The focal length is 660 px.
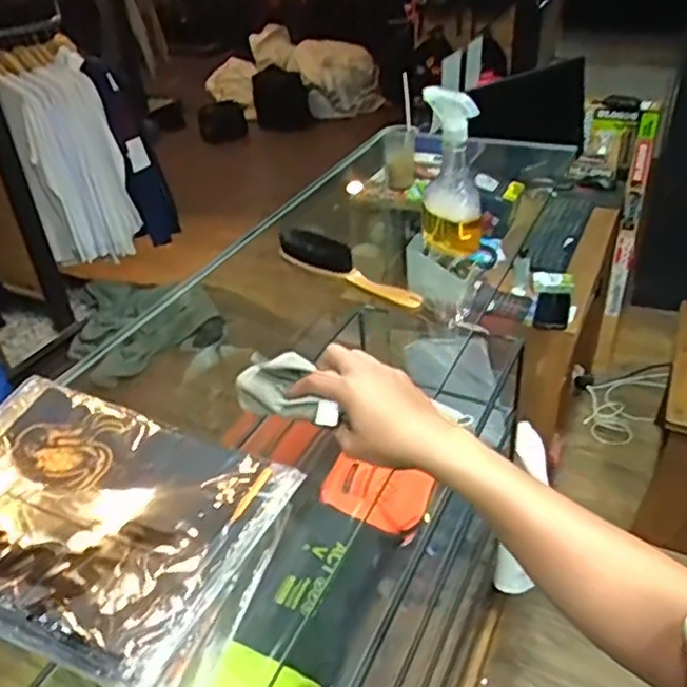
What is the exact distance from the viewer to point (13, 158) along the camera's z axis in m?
2.306

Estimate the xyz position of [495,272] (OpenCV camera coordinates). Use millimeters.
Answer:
(366, -171, 1588)

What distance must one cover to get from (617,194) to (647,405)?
740 millimetres

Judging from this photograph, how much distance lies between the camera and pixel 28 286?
105.15 inches

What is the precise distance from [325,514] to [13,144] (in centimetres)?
181.3

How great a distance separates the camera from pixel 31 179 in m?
2.383

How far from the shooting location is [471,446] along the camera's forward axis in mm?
555

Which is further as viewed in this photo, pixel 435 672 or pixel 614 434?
pixel 614 434

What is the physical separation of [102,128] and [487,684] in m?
2.231

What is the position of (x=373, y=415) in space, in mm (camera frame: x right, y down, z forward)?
(26, 62, 563)

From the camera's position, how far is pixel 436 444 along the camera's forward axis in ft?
1.805

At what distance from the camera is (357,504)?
1270 millimetres

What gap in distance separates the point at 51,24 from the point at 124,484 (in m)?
2.375

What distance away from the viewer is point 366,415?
0.566 m

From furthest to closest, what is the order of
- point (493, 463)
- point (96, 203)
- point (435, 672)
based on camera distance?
point (96, 203)
point (435, 672)
point (493, 463)

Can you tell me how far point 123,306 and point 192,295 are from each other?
0.972 ft

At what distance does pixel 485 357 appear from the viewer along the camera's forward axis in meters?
1.520

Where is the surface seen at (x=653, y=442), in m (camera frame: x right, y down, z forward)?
(1.035, 0.328, 2.200)

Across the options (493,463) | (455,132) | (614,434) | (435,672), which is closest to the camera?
(493,463)

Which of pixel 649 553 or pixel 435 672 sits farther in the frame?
pixel 435 672

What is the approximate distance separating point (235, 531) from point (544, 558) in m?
0.238

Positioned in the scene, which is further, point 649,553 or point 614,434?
point 614,434

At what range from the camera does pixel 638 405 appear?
7.312 feet
